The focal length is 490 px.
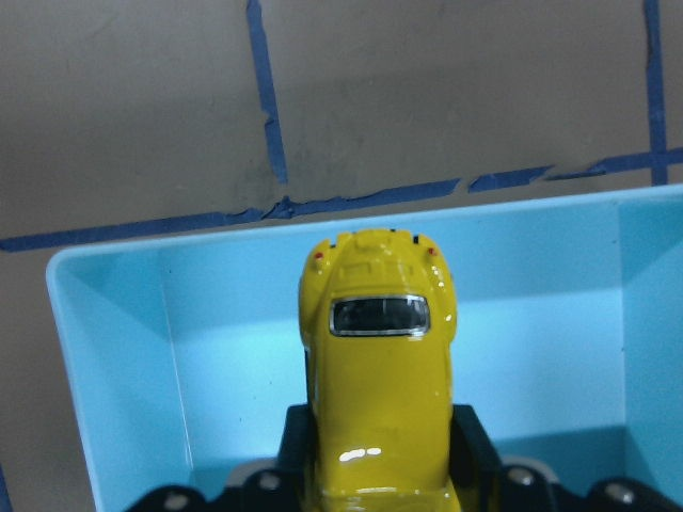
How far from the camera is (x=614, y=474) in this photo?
338mm

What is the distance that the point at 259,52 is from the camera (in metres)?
0.309

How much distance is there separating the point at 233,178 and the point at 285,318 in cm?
9.9

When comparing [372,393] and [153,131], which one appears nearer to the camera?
[372,393]

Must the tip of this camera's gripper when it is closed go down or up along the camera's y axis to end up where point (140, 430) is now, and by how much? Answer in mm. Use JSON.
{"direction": "down", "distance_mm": 45}

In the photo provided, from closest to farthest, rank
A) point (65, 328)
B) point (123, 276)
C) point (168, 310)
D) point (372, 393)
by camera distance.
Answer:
point (372, 393) < point (65, 328) < point (123, 276) < point (168, 310)

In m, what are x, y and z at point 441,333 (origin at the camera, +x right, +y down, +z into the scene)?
(0.026, 0.022, 0.136)

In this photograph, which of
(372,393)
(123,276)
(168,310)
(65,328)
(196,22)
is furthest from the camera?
(168,310)

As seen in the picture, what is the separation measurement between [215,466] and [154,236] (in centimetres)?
16.8

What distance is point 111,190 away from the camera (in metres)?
0.325

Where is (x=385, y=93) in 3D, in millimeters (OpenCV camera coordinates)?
(24, -100, 310)

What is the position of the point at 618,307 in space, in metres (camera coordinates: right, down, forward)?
(0.177, 0.036, 0.322)

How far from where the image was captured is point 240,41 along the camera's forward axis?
1.014 ft

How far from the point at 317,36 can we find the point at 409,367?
0.798ft

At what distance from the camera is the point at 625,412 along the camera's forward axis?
330mm

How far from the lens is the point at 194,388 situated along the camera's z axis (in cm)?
34.2

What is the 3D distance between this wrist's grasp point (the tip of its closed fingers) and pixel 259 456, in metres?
0.218

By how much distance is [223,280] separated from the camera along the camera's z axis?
1.078ft

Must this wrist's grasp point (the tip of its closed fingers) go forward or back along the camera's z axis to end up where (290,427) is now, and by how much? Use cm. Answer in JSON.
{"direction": "back", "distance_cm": 1.8}

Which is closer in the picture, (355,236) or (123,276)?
(355,236)

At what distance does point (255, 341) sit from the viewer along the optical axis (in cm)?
33.5

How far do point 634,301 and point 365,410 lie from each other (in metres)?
0.251

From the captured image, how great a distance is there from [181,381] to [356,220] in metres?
0.165

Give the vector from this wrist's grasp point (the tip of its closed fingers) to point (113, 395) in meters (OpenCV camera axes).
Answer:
(-0.138, 0.017, 0.107)

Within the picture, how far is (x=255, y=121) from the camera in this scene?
1.035 feet

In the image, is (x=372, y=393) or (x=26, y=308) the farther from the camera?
(x=26, y=308)

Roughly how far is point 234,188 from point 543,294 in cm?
21.4
